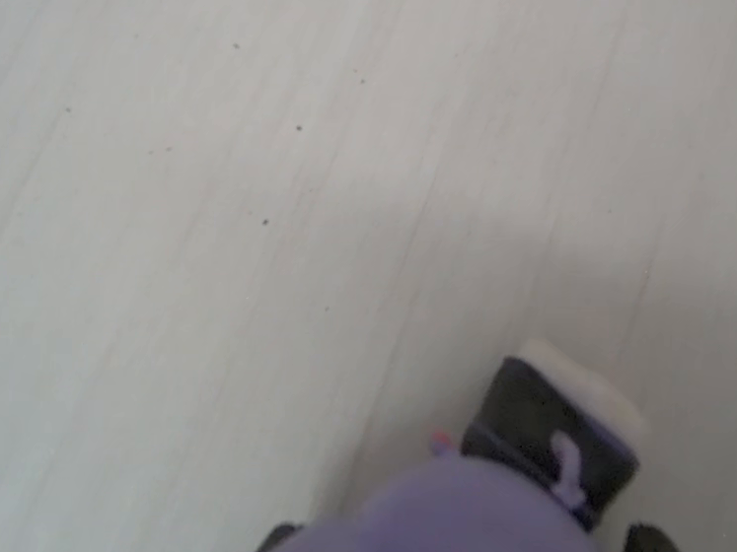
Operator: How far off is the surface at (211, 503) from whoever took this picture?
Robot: Approx. 0.112 m
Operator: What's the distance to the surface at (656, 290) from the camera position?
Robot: Approx. 0.108 m
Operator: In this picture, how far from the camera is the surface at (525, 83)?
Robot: Approx. 0.114 m
